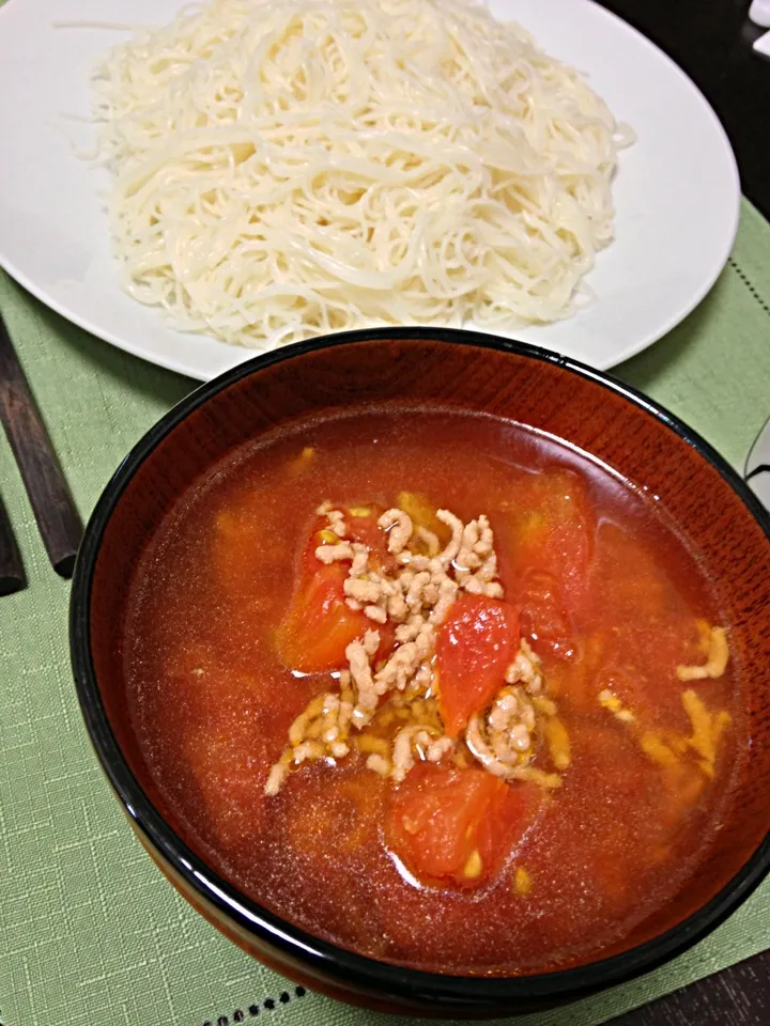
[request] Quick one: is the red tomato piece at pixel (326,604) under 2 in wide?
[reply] Yes
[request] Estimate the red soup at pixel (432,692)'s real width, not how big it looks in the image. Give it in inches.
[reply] 4.9 in
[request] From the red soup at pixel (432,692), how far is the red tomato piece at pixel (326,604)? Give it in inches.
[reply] 1.1 in
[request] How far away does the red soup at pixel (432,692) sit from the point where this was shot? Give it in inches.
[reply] 10.1 in
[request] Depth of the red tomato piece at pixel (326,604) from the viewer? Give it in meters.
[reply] 0.260 m
